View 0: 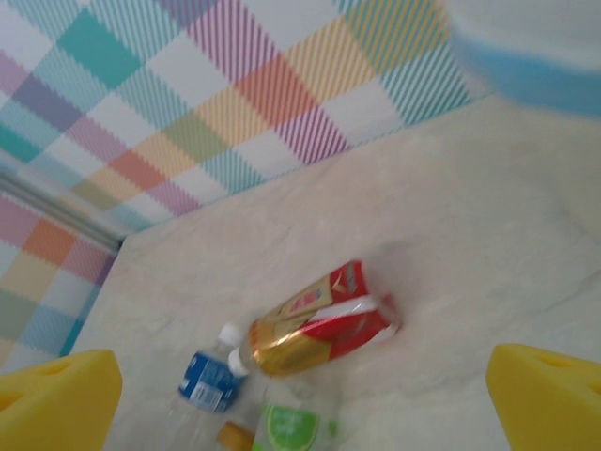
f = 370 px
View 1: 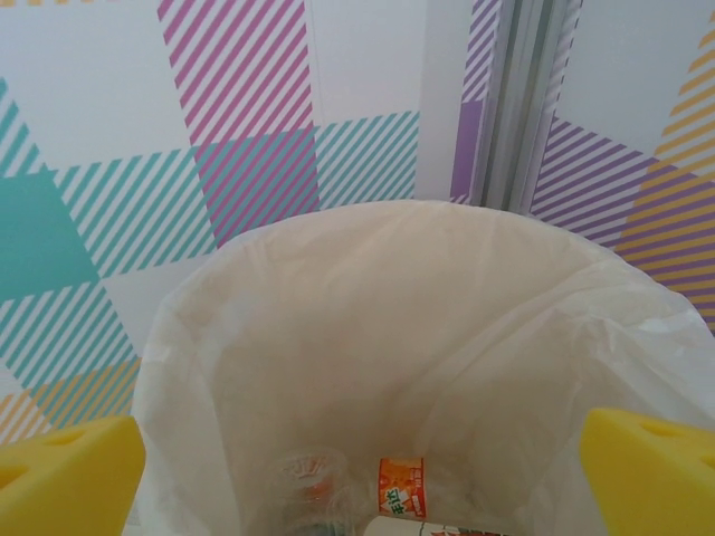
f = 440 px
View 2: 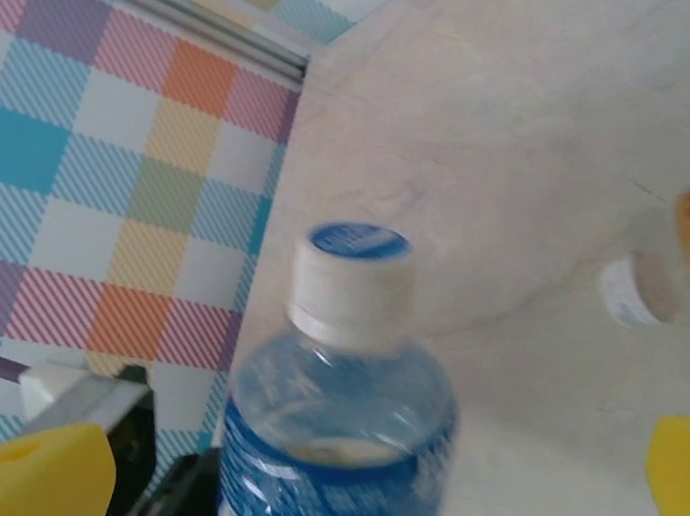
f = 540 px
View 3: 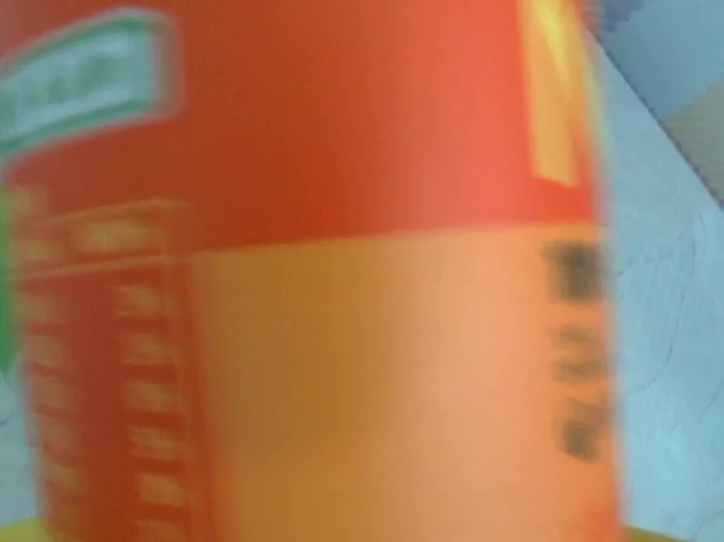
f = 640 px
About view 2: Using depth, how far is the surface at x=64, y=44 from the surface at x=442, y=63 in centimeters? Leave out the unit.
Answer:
48.8
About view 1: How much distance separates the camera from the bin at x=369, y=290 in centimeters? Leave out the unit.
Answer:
34.9
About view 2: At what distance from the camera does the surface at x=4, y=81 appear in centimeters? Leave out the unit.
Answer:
63.8
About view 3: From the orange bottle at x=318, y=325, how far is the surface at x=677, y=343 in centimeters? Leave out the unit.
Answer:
40.9
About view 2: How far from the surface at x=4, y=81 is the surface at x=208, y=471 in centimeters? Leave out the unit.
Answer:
61.3
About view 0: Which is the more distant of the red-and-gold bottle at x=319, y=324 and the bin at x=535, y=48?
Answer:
red-and-gold bottle
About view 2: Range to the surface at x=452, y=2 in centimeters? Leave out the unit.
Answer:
47.2
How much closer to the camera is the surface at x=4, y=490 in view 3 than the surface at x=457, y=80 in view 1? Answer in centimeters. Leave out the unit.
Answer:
17.0
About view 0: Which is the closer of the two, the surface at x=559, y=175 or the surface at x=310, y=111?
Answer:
surface at x=559, y=175
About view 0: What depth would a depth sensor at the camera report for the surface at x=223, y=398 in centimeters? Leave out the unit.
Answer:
38.8
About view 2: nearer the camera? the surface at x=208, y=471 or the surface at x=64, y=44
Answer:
surface at x=208, y=471
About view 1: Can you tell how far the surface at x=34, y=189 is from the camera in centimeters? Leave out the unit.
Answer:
27.5
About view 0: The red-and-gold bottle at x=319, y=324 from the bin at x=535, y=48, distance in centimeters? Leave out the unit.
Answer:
25.3
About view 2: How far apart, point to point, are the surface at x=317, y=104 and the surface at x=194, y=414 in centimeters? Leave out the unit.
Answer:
45.3
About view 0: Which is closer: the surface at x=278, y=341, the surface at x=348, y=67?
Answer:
surface at x=278, y=341
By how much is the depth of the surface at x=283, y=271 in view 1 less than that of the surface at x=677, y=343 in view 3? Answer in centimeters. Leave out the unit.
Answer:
10.3
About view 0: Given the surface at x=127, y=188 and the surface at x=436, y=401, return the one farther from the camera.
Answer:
surface at x=127, y=188
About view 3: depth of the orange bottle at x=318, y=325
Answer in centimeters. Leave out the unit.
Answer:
4.8
